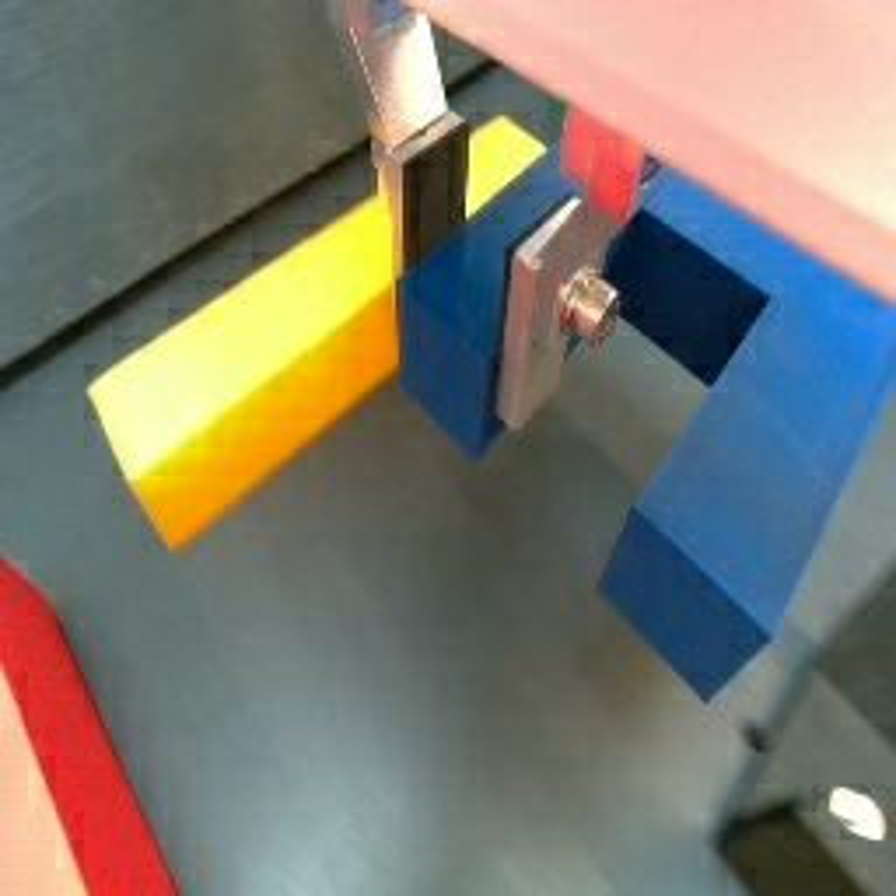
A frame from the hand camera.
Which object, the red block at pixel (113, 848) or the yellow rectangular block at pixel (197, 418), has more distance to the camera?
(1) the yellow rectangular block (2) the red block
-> (1)
